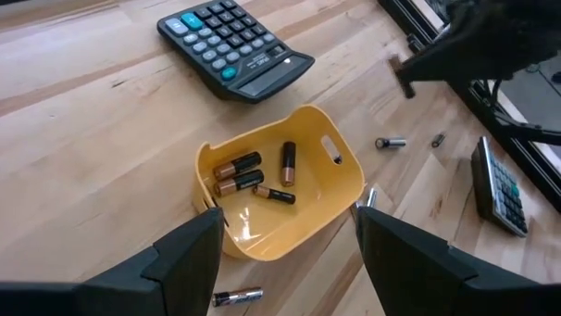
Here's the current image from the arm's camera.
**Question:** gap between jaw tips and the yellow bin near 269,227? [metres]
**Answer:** 0.189

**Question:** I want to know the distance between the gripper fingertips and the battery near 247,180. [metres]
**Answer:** 0.182

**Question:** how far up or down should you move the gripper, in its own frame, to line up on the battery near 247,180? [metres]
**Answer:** 0.053 down

